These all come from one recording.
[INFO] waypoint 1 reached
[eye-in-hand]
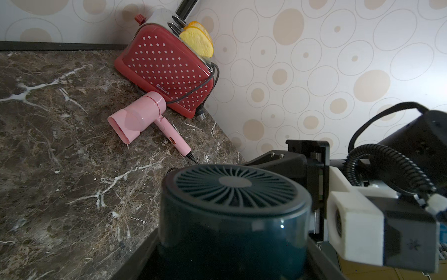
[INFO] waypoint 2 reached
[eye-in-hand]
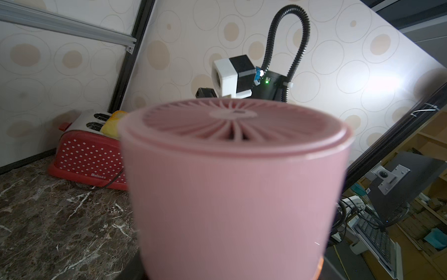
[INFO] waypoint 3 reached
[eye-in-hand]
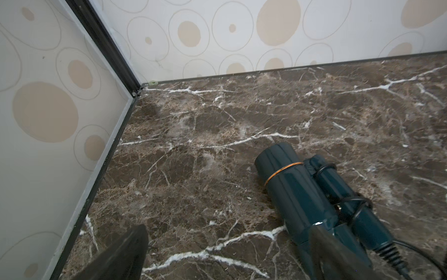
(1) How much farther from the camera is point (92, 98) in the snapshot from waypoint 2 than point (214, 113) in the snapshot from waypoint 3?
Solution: 11.5 in
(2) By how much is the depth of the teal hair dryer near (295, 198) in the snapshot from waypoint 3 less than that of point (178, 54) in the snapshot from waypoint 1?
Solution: 10.0 in
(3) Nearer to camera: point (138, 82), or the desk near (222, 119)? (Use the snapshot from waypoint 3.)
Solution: The desk near (222, 119)
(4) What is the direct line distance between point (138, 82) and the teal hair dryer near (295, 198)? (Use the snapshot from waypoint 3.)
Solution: About 21.2 in
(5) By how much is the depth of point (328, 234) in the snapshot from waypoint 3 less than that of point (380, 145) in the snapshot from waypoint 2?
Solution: 21.3 in
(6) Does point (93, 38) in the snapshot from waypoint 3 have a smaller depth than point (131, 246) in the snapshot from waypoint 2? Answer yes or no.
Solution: Yes
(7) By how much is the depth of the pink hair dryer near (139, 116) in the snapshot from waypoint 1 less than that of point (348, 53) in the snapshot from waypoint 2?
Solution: 6.1 in
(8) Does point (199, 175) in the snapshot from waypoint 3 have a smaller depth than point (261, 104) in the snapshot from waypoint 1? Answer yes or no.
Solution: Yes
